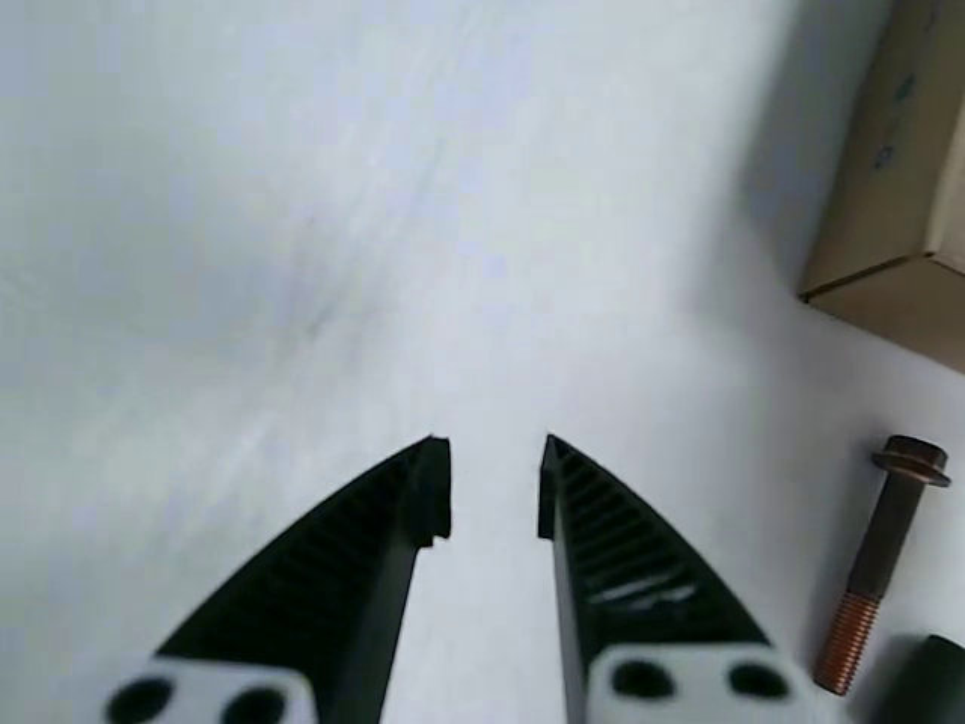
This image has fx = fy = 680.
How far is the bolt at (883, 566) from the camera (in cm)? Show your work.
Physical span ≈ 7.1 cm
Edges: (854, 677), (918, 441)
Span in the image = sqrt((918 - 854)^2 + (677 - 441)^2) = 245 px
Distance from the camera = focal length * physical span / span in the image = 680 * 7.1 / 245 = 19.7 cm
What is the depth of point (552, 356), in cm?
20.5
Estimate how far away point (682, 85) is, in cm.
22.5
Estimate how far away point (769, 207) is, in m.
0.221
